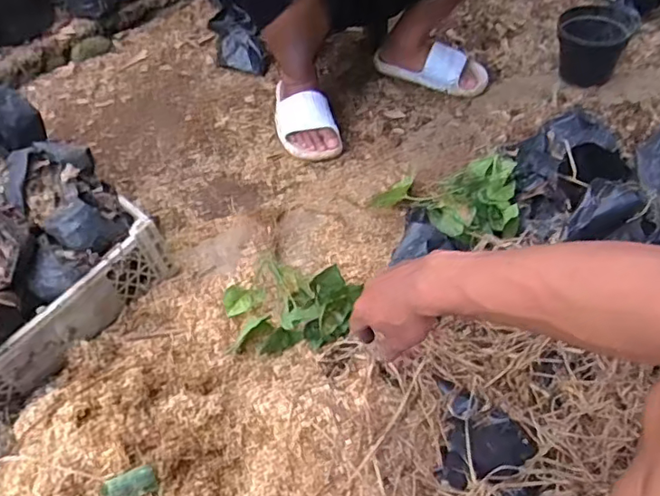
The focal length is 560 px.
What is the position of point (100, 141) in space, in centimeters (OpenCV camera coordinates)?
(-50.0, -23.3, 129.7)

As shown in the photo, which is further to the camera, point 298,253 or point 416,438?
point 298,253

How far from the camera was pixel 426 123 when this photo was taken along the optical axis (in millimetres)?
1254

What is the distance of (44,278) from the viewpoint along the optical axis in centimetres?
83.2

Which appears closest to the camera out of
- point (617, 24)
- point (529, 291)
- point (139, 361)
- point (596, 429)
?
point (529, 291)

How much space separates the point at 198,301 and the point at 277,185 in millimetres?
314

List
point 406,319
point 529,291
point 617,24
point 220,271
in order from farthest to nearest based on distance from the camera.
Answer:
point 617,24 > point 220,271 > point 406,319 > point 529,291

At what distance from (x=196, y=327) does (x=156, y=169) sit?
1.516ft

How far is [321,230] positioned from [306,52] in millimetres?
340

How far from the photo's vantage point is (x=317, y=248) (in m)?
1.007

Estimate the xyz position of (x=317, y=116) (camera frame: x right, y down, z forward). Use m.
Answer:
(-0.025, -0.277, 1.198)

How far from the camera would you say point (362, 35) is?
148.3 cm

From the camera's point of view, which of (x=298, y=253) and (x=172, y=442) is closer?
(x=172, y=442)

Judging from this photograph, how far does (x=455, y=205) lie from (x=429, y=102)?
48.7cm

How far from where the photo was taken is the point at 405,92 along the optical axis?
53.62 inches

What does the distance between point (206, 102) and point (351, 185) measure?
478 mm

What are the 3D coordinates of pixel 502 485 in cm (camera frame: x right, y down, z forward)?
(20.3, 27.8, 64.2)

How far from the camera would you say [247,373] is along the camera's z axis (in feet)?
2.780

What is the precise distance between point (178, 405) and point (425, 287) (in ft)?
1.402

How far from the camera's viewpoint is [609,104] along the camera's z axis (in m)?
1.279

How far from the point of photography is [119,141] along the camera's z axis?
1292 millimetres

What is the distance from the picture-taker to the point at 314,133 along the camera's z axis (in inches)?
47.11
